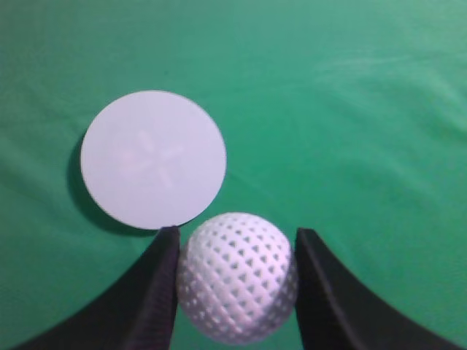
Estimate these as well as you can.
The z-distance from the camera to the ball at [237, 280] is 9.5 centimeters.
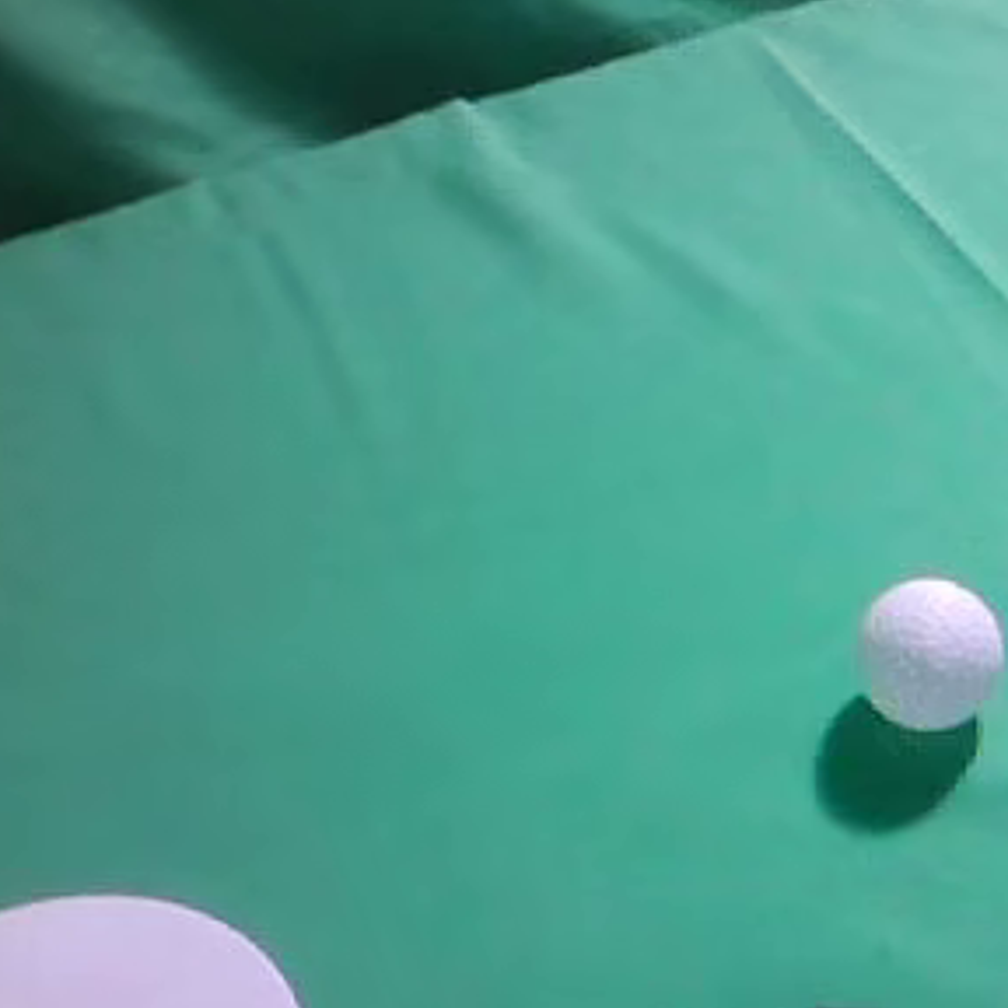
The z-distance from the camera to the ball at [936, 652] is 43.9 centimeters.
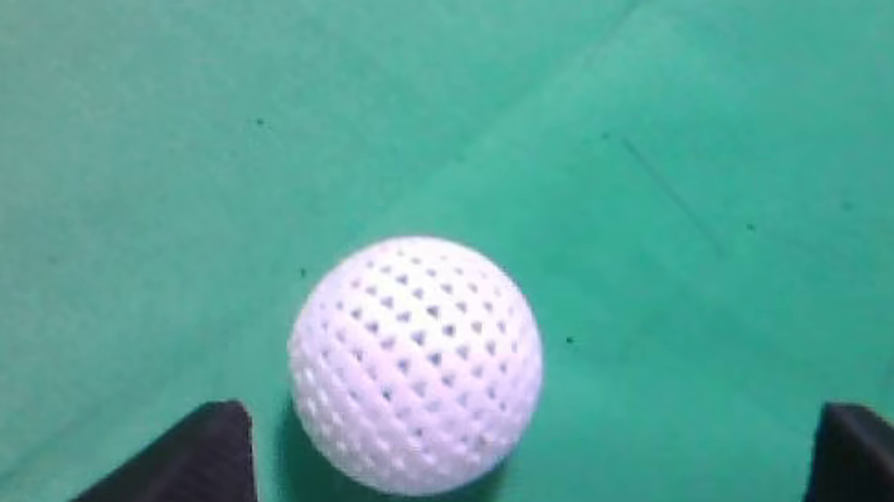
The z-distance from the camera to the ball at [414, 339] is 12.4 centimeters.
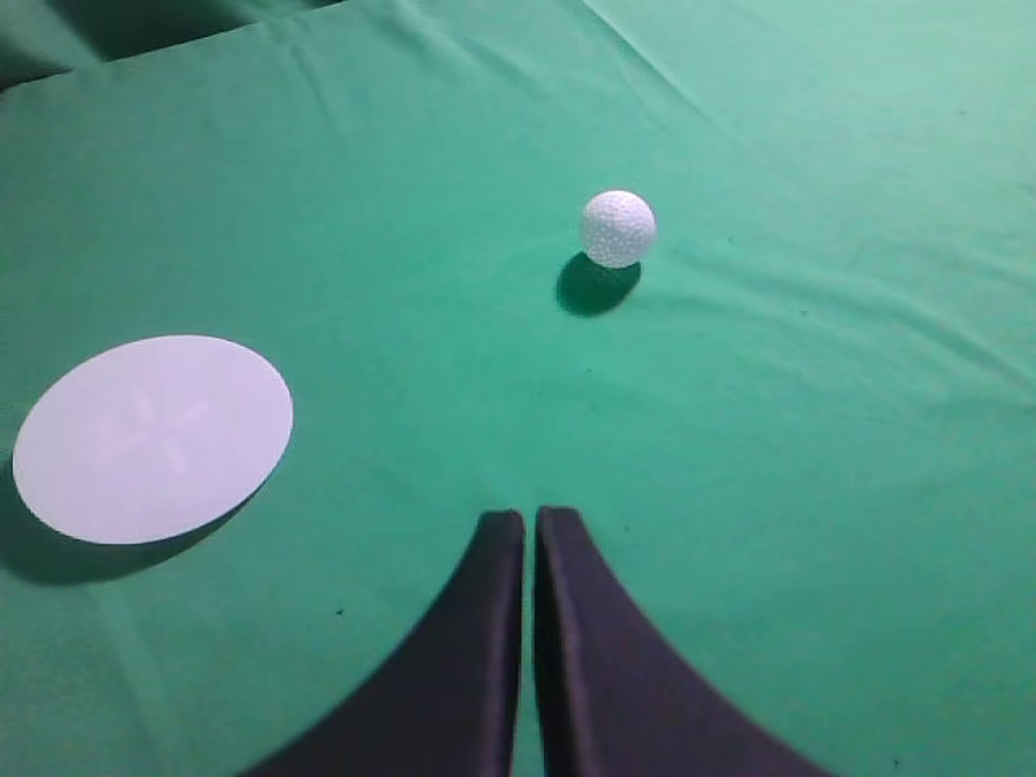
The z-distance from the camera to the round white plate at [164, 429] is 36.4 centimeters.
